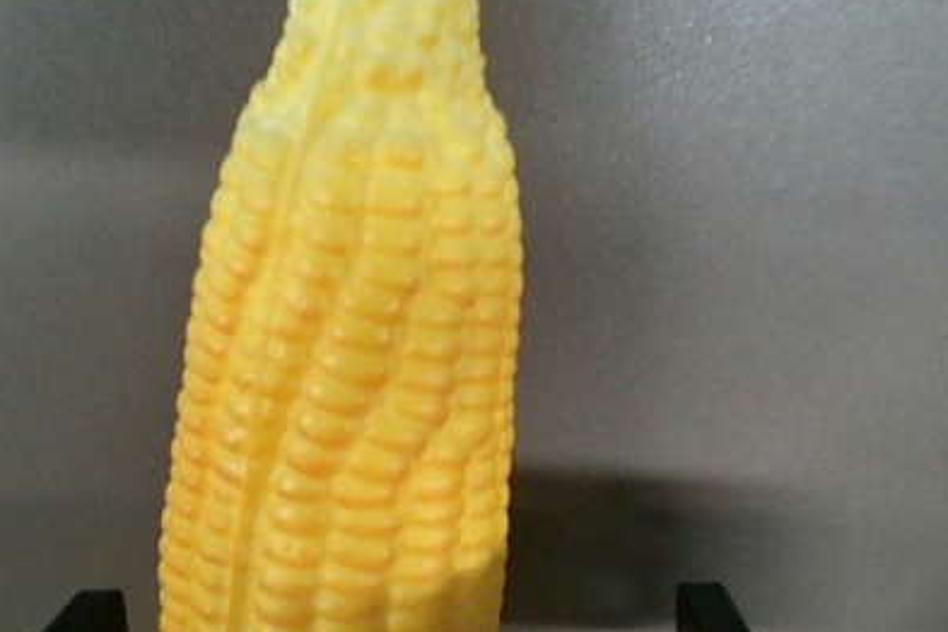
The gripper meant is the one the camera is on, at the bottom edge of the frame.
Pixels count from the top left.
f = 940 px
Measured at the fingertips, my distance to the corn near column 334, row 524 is 61 mm.
